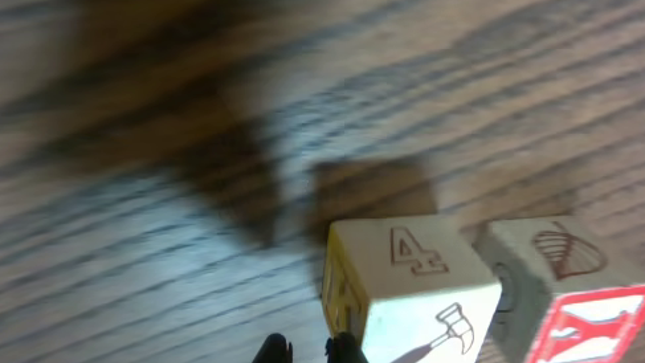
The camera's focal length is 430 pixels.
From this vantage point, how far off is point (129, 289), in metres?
0.104 m
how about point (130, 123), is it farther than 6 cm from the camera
Yep
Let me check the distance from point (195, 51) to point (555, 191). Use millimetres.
101 mm
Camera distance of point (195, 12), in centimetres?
8.0 cm
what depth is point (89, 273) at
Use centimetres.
10.0 cm
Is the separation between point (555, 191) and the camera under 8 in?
Yep
